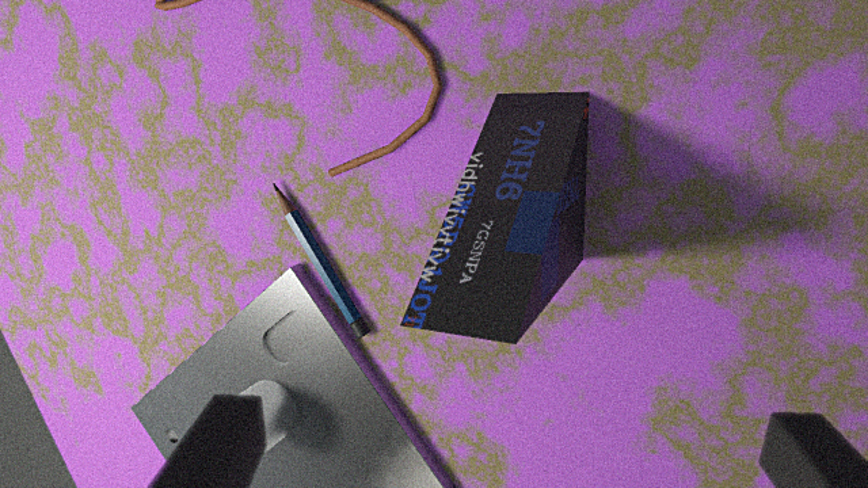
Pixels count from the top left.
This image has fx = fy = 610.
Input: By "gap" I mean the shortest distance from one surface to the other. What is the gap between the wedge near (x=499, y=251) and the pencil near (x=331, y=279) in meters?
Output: 0.095
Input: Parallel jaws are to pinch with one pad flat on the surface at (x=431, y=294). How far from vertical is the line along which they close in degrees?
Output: 53
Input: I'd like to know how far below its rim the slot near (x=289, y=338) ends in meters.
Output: 0.003
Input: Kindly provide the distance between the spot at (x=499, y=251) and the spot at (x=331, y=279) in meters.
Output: 0.152
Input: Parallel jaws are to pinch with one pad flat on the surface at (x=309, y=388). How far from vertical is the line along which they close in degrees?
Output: 0
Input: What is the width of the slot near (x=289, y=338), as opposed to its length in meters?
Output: 0.025
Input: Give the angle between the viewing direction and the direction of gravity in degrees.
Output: 29
